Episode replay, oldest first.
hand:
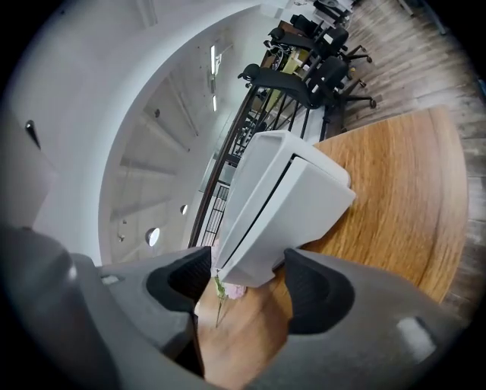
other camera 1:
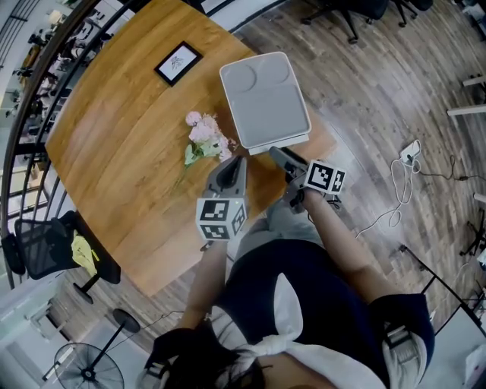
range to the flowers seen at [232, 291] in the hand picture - 0.6 feet
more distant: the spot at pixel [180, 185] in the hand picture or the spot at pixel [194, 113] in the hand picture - the spot at pixel [180, 185] in the hand picture
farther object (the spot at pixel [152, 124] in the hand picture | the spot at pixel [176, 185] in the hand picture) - the spot at pixel [176, 185] in the hand picture
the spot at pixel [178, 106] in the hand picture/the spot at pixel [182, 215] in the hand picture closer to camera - the spot at pixel [178, 106] in the hand picture
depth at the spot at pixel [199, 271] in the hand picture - 0.2 feet
